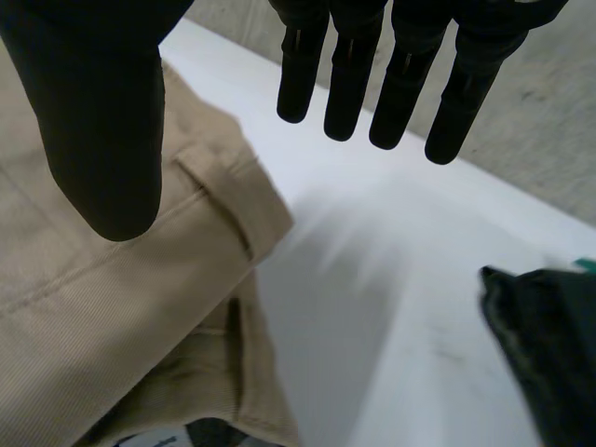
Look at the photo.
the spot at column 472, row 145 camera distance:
52 centimetres
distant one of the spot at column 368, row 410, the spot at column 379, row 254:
the spot at column 379, row 254
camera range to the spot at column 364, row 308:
21 centimetres
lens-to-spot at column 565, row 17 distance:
42 centimetres
